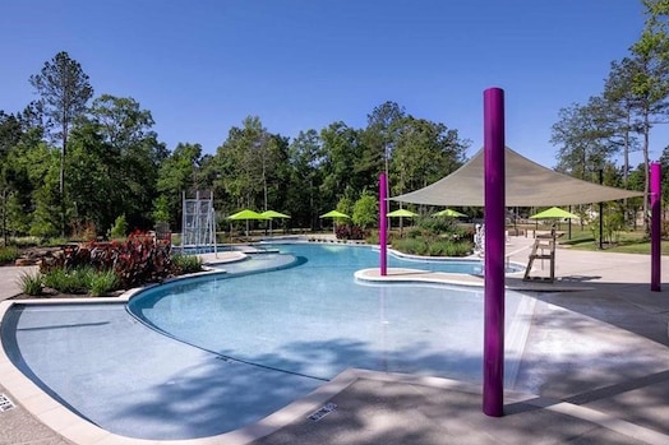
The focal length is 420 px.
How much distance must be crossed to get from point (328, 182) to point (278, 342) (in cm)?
3256

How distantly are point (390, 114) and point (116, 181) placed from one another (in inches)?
917

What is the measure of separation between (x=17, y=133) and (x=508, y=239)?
144ft

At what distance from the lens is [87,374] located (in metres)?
4.68

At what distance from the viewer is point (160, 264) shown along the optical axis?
33.8 feet

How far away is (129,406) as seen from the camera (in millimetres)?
3877

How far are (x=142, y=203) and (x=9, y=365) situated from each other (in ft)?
103

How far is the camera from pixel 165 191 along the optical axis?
34332 mm

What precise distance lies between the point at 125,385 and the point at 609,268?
12.4 metres

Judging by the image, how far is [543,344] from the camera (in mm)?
5373

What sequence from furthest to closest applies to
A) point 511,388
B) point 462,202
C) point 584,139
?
1. point 584,139
2. point 462,202
3. point 511,388

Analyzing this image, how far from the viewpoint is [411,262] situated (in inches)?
610

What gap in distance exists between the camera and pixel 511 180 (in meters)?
7.28

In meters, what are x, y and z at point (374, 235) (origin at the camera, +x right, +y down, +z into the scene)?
(2.22, 0.70, 23.63)

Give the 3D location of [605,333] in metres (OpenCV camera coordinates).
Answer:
(3.49, 1.43, 5.63)

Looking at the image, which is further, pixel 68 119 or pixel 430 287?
pixel 68 119

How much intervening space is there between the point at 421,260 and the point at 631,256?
22.7 ft

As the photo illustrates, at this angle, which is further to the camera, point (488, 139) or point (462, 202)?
point (462, 202)

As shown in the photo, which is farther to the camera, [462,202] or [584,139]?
[584,139]

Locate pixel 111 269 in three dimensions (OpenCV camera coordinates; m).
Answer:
(-4.87, 1.03, 9.04)

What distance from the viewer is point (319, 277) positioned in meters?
12.2

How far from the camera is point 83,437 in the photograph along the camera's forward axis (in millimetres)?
2727

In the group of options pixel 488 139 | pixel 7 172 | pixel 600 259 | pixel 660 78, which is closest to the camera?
pixel 488 139
